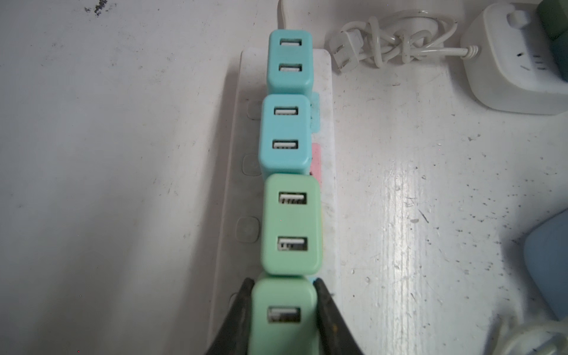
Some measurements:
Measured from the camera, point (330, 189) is 13.8 centimetres away.
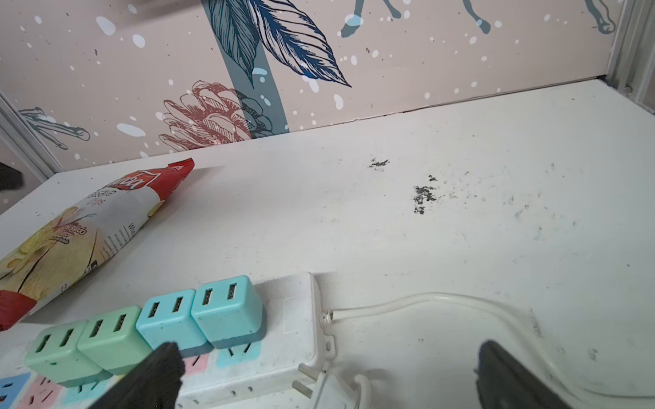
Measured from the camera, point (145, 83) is 60.0 centimetres away.
